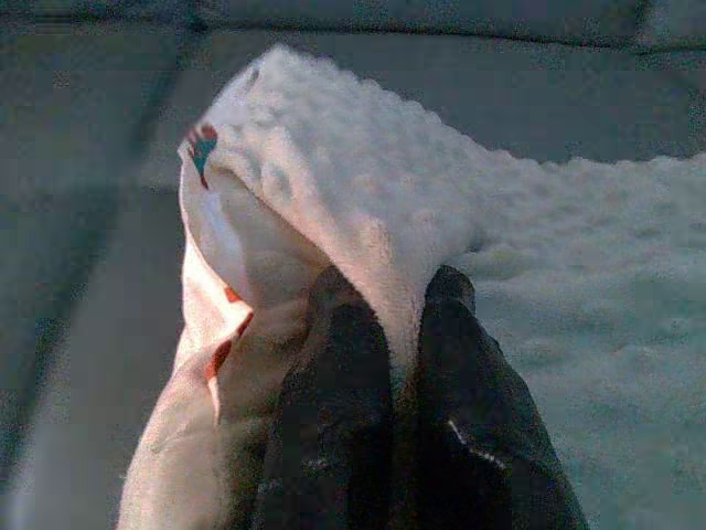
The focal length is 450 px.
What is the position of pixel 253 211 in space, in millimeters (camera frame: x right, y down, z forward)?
(-25, -13, 110)

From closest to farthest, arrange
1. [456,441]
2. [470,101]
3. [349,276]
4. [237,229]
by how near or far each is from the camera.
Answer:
1. [456,441]
2. [349,276]
3. [237,229]
4. [470,101]

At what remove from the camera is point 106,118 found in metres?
0.37

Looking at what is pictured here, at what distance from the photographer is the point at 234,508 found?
6.0 centimetres

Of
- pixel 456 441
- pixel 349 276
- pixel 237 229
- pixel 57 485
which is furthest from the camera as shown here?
pixel 57 485

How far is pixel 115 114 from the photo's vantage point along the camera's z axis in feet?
1.23

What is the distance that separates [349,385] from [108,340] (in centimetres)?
20.3

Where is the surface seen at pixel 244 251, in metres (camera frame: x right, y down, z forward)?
(-0.026, -0.003, 0.103)

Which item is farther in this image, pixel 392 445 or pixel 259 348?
pixel 259 348

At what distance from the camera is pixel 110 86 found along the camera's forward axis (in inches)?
15.80

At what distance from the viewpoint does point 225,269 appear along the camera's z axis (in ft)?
0.33

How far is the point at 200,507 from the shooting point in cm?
6.0

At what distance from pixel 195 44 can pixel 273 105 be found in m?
0.42

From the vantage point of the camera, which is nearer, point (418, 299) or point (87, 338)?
point (418, 299)

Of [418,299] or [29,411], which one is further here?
[29,411]

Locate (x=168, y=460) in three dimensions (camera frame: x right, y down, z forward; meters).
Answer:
(-0.028, 0.029, 0.066)

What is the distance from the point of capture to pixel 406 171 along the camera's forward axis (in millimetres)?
130

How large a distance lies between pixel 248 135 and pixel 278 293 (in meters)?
0.06

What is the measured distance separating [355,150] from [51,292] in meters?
0.20

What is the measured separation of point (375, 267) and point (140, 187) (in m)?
0.29

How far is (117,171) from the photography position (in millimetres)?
322

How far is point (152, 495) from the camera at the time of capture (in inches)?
2.42

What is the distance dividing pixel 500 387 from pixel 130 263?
0.25 m
